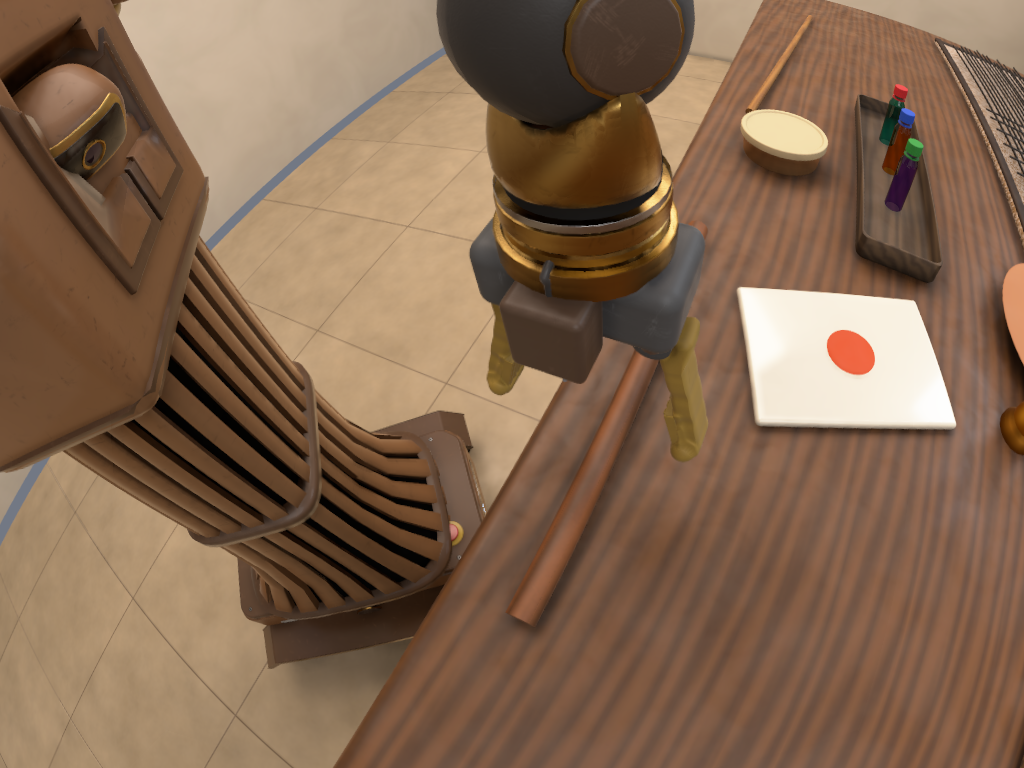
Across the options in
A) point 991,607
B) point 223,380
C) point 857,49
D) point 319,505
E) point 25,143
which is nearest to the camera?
point 25,143

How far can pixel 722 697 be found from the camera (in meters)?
0.242

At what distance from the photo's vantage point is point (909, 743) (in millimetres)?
192

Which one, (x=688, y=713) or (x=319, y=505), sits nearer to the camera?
(x=688, y=713)

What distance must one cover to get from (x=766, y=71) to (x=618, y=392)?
0.658 m

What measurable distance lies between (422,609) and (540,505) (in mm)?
674

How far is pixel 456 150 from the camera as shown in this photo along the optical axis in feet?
6.413

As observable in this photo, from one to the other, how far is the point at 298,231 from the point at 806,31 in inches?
71.11

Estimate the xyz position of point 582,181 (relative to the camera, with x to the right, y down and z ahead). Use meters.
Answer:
(0.019, -0.055, 0.130)

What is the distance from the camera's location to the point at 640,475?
0.329 m

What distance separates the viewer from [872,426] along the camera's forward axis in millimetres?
308

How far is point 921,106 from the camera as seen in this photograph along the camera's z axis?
0.552 metres

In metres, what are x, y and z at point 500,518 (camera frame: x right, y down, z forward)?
(-0.008, 0.088, 0.329)

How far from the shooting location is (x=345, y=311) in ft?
5.012

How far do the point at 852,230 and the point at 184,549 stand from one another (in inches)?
61.63

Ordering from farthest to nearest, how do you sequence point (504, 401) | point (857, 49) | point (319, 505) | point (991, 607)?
point (504, 401) > point (857, 49) > point (319, 505) > point (991, 607)

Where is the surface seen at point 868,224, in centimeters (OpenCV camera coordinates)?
(36.4, -16.3, 41.7)

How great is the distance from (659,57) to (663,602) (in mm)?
282

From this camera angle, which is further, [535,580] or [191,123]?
[191,123]

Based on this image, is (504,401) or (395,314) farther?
(395,314)

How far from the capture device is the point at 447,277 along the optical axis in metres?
1.531

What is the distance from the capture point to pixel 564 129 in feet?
0.401

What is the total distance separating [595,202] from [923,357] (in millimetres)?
366
